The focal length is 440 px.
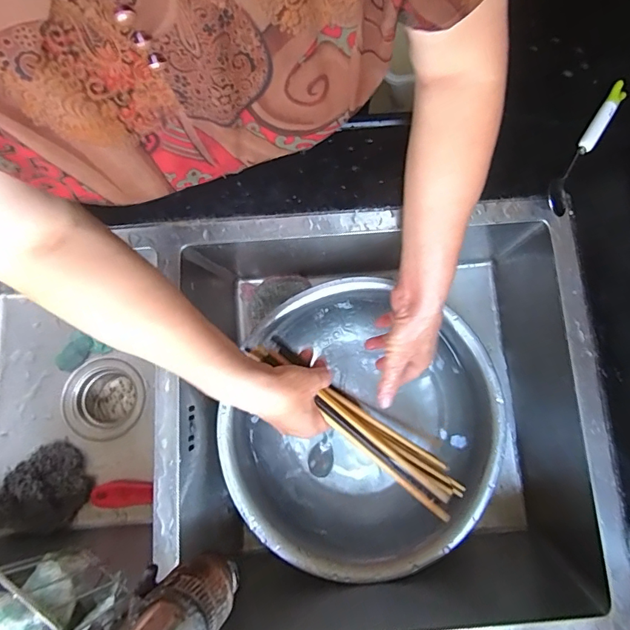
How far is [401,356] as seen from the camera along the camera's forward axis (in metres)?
0.45

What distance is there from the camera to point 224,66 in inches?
9.80

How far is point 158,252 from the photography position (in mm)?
484

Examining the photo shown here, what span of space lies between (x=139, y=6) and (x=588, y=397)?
479mm

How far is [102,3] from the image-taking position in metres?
0.21

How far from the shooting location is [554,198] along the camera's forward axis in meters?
0.42

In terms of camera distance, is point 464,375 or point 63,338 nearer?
point 464,375

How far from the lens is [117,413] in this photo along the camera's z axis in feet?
2.34

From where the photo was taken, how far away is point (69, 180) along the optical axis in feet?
1.01

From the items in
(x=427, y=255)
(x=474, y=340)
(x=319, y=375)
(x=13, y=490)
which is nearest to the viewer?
(x=427, y=255)

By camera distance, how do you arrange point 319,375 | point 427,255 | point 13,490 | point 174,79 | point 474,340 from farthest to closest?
point 13,490 > point 474,340 > point 319,375 > point 427,255 > point 174,79

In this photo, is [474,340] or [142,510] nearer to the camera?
[474,340]

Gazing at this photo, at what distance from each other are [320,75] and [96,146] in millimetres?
148

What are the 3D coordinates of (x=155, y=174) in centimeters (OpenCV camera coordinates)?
(-11.1, -10.4, 32.4)

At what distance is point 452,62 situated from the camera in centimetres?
31.0

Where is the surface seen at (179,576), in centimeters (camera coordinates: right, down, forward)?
(-5.1, 10.1, 19.7)

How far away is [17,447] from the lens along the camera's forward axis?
2.215 feet

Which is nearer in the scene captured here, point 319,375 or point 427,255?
point 427,255

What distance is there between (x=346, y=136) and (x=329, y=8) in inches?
9.30

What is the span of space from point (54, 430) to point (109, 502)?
131 mm

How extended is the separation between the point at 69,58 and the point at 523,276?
504 millimetres

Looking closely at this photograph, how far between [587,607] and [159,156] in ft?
1.82

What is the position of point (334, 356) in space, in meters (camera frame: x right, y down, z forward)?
(0.032, 0.049, 0.599)
